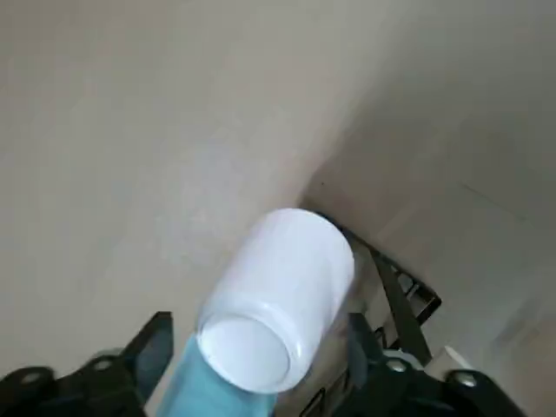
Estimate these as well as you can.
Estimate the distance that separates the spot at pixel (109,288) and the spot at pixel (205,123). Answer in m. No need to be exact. 0.19 m
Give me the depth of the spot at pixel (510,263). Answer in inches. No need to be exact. 11 in
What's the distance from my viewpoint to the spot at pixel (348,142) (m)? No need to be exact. 0.29 m
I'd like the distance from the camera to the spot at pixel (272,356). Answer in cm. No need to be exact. 15 cm
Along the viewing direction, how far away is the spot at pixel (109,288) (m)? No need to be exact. 0.34 m
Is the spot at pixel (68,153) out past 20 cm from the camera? Yes
